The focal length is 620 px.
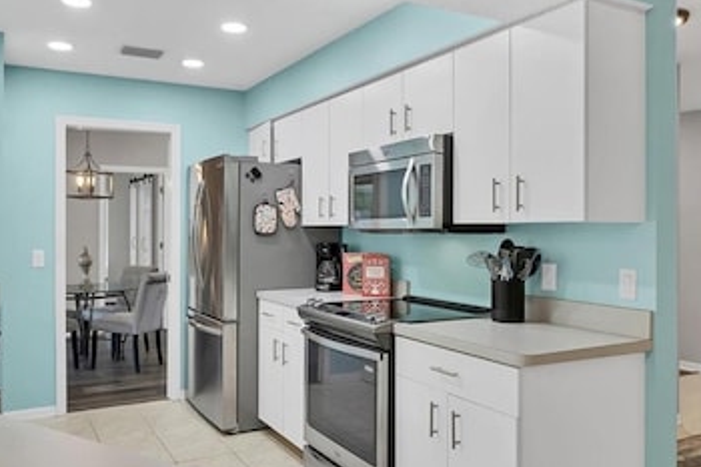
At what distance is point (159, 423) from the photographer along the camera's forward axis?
4.23m

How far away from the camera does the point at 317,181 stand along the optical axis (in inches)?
156

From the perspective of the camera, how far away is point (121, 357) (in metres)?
6.19

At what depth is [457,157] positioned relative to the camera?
2823 mm

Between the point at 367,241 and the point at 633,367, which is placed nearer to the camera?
the point at 633,367

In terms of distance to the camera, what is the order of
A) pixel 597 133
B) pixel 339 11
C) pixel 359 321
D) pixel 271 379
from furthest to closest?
pixel 271 379, pixel 339 11, pixel 359 321, pixel 597 133

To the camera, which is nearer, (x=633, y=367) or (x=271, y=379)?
(x=633, y=367)

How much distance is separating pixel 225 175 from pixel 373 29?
1329 mm

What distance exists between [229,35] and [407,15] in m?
1.15

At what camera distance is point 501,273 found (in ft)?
9.08

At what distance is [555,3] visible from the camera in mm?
2286

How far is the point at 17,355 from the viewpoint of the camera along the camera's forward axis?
13.7ft

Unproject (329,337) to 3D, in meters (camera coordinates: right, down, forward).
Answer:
(-0.11, 0.52, 3.08)

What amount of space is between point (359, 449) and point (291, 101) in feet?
8.16

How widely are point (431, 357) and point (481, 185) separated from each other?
2.53 ft

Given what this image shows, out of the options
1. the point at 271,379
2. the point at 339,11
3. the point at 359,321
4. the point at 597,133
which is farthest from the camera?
the point at 271,379

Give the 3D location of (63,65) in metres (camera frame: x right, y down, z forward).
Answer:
(-2.04, -1.19, 4.28)

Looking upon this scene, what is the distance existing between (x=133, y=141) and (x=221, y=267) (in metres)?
4.10

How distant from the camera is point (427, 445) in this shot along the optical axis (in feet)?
8.09

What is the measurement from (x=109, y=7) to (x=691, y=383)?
17.1 feet

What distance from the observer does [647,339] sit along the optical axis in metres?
2.35

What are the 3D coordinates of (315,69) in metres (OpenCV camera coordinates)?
(-0.24, -1.08, 4.05)

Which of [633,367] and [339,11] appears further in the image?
[339,11]
